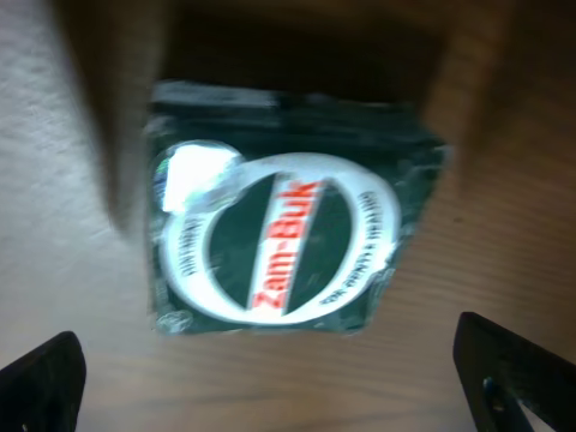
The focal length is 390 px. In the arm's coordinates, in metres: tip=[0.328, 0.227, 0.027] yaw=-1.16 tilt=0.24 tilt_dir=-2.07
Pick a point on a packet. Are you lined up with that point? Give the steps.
Packet: at (280, 245)
Where the gripper would land: (252, 325)
Error right in the image ≈ 0.007 m
Error up in the image ≈ 0.028 m
Image right, in the arm's axes = (cos(yaw), sin(yaw)) = (cos(-1.16), sin(-1.16)) = (0.399, -0.917)
Image up, in the arm's axes = (-sin(yaw), cos(yaw)) = (0.917, 0.399)
Move = error right × image right + error up × image up = 0.007 × (0.399, -0.917) + 0.028 × (0.917, 0.399) = (0.028, 0.005) m
New position = tip + move = (0.328, 0.227) + (0.028, 0.005) = (0.356, 0.232) m
Length of the move = √(0.028² + 0.005²) = 0.028 m
Lined up (within 0.02 m)? 0.028 ≥ 0.02, so no
